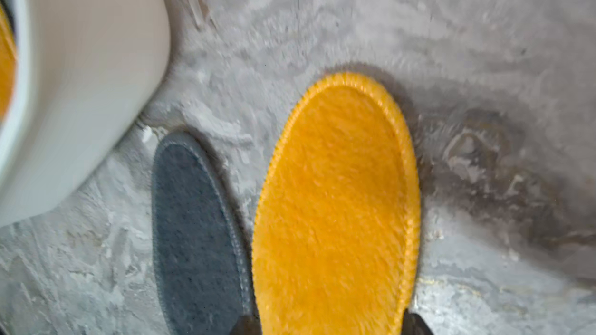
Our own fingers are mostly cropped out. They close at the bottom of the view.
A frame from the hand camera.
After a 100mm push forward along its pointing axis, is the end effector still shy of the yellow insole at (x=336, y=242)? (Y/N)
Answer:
N
